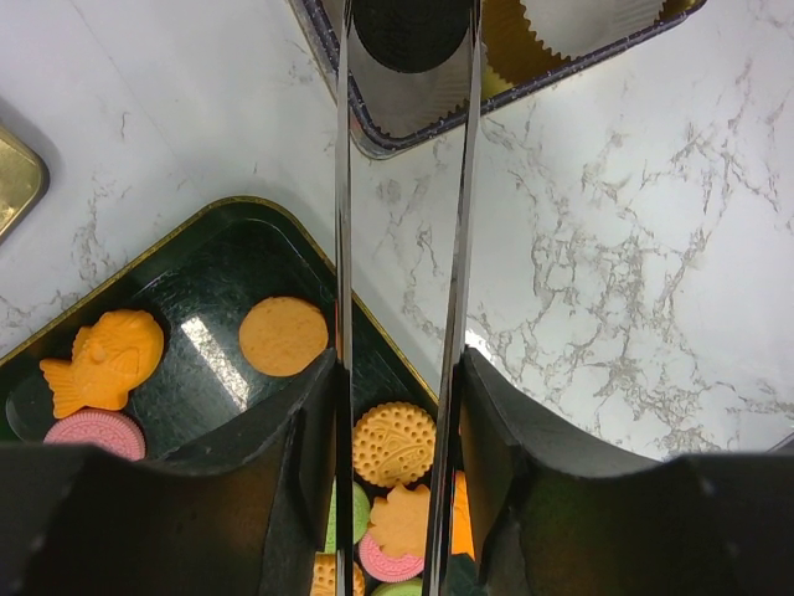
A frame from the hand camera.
Prompt: Along the approach direction, how far is the scalloped orange cookie at x=395, y=433 past the fingertips? Reply in plain English.
Response: 1.1 inches in the pointing direction.

